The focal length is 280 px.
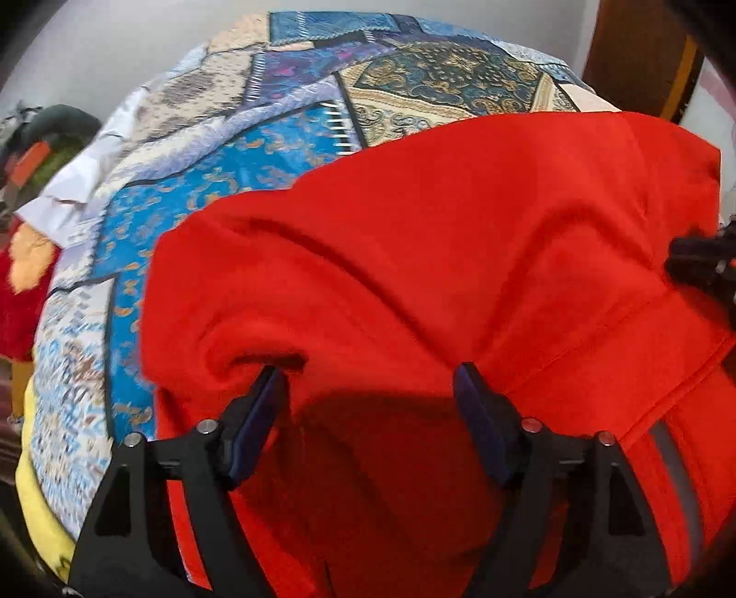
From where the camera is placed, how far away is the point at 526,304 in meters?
0.108

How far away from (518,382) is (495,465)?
0.045 meters

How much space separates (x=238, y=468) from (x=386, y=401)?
62 millimetres

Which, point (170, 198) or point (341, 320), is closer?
point (341, 320)

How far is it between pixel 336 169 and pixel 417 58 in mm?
177

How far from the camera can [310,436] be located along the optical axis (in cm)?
11.2

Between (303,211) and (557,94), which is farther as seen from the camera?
(557,94)

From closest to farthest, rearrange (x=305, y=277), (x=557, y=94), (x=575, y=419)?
(x=575, y=419) < (x=305, y=277) < (x=557, y=94)

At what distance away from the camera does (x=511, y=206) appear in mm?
119

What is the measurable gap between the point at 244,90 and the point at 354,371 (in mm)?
404

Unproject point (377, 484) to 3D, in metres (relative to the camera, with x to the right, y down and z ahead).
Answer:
(0.004, 0.080, 0.101)

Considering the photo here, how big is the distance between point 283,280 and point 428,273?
65 millimetres

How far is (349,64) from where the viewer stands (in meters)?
0.216

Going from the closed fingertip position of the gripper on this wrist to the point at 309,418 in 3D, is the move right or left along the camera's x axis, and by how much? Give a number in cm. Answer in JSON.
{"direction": "left", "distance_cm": 2.5}

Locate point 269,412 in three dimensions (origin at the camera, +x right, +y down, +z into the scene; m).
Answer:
(-0.036, 0.042, 0.092)

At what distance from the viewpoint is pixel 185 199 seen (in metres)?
0.214

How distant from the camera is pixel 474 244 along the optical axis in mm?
121

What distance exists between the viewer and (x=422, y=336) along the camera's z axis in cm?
11.4

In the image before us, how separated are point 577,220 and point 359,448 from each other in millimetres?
147

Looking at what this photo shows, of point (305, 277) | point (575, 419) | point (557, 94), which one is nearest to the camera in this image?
point (575, 419)

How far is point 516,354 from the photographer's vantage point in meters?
0.104

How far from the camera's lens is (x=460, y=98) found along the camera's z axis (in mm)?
184

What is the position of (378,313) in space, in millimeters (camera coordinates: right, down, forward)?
(4, 8, 119)

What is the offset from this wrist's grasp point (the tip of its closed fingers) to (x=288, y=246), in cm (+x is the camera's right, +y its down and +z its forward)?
(-3.9, -5.9, 0.5)

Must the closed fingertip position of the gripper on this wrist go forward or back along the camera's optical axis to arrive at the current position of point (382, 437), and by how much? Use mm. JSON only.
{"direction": "back", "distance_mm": 24}

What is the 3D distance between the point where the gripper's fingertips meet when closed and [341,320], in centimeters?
2.9

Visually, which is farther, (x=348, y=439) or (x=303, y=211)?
(x=303, y=211)
